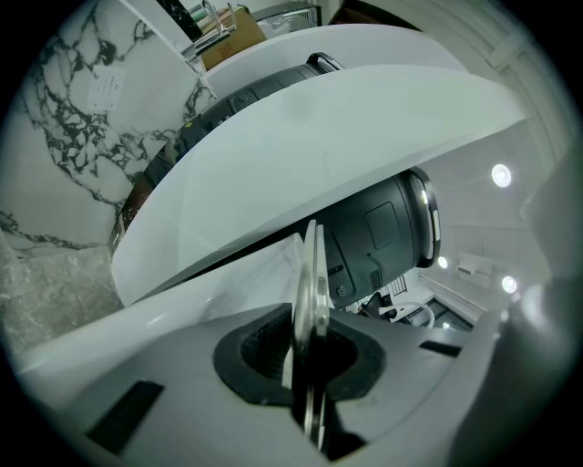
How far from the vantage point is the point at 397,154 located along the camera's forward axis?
15.9cm

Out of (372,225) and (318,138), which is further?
(372,225)

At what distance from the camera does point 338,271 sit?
0.509 metres

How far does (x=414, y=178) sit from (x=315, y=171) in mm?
524

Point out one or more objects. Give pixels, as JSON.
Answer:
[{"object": "glass lid", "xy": [313, 273]}]

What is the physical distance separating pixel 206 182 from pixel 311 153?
16.6 centimetres

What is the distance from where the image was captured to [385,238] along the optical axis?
1.542ft

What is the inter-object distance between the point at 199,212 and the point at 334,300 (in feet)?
1.913

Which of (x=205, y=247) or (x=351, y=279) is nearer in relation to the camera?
(x=205, y=247)

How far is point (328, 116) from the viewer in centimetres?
16.9

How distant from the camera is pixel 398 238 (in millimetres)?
470

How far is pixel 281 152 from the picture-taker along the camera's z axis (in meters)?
0.180

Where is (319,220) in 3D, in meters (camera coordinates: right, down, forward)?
(0.090, -0.046, 0.474)

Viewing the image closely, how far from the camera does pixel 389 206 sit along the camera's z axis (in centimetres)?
44.5

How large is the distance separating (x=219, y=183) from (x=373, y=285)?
0.645 metres

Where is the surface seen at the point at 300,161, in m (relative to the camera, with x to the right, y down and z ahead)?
(0.009, -0.100, 0.179)

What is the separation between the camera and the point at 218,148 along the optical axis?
0.588 ft
